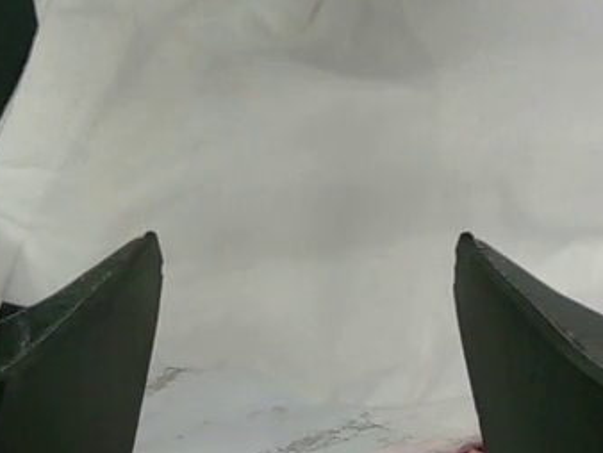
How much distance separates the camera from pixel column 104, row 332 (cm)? 11.2
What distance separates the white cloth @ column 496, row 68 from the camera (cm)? 20.4
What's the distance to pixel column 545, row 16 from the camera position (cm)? 19.4
